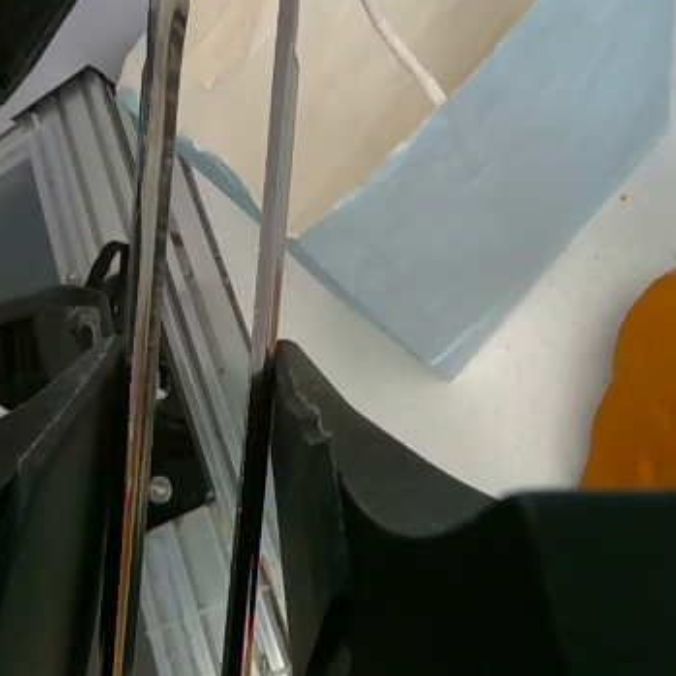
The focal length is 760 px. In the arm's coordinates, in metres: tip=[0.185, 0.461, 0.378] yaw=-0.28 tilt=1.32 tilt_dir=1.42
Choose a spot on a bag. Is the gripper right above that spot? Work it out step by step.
Bag: at (448, 183)
Going straight down, the gripper lands at: (494, 515)
Error right in the picture ≈ 0.031 m, after correcting for the viewing angle (in raw pixels, the point is left of the landing spot)
Error up in the picture ≈ 0.098 m
Picture right, in the arm's axes = (cos(yaw), sin(yaw)) = (cos(-0.28), sin(-0.28)) = (0.961, -0.276)
Picture up, in the arm's axes = (-sin(yaw), cos(yaw)) = (0.276, 0.961)
Move = error right × picture right + error up × picture up = 0.031 × (0.961, -0.276) + 0.098 × (0.276, 0.961) = (0.057, 0.086) m
Goal = tip + move = (0.185, 0.461) + (0.057, 0.086) = (0.242, 0.547) m
Length of the move = √(0.057² + 0.086²) = 0.103 m
Lined up (within 0.02 m)? 0.103 ≥ 0.02, so no
